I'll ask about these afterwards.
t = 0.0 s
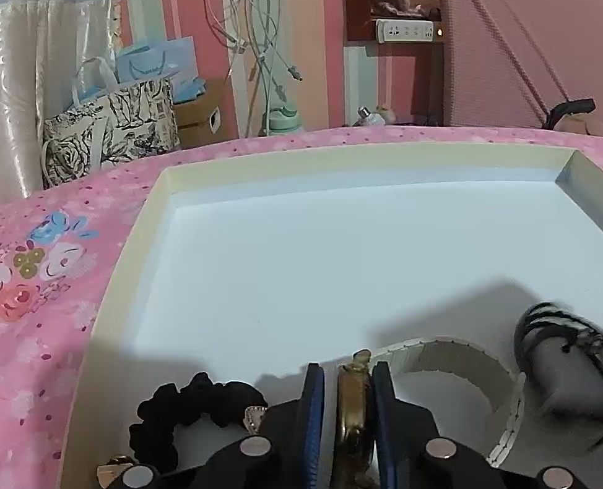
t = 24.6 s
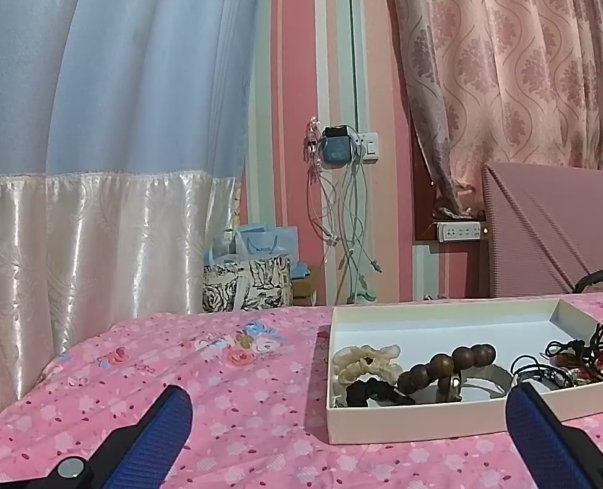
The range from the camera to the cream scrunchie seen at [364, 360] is 13.3 in.
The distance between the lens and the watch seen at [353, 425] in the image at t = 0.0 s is 3.6 in.
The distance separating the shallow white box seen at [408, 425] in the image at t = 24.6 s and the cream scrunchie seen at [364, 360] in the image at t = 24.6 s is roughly 3.8 in.
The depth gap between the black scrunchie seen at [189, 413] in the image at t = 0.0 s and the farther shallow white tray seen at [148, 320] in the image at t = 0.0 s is 2.2 in.
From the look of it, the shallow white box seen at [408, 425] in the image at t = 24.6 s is 9.8 in from the camera.
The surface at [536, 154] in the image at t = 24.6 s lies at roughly 43.9 in from the camera.
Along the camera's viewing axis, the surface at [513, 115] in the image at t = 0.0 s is 33.3 in out.
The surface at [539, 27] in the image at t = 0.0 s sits 29.1 in from the camera.
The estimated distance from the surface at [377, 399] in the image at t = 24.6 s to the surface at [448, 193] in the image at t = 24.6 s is 38.7 in.
